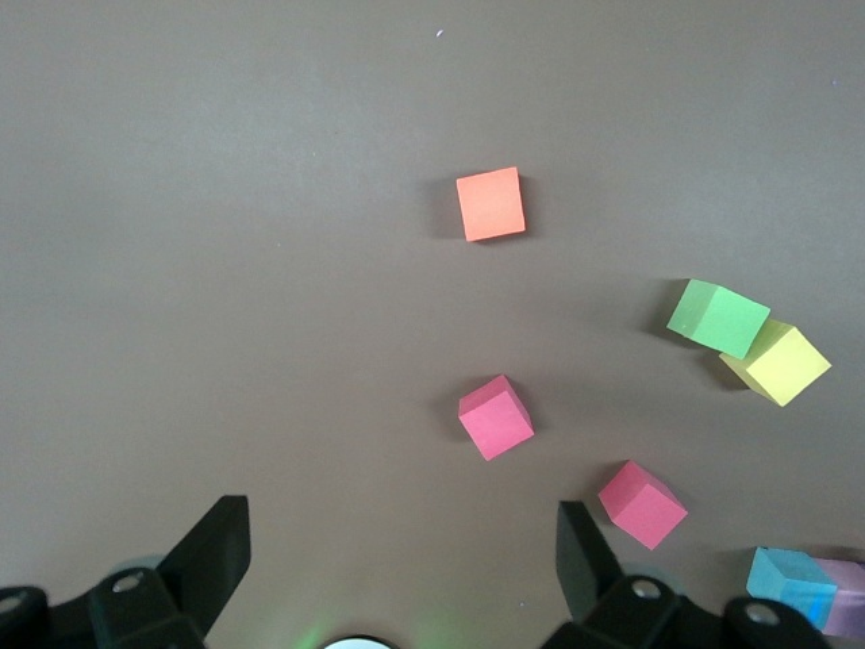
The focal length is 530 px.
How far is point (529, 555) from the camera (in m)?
0.661
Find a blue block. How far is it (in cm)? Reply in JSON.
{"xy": [788, 578], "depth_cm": 58.8}
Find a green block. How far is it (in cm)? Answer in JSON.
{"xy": [712, 317], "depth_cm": 52.7}
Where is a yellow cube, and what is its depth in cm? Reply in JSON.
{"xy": [781, 364], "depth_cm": 53.2}
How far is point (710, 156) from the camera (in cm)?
55.0
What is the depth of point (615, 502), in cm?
59.9
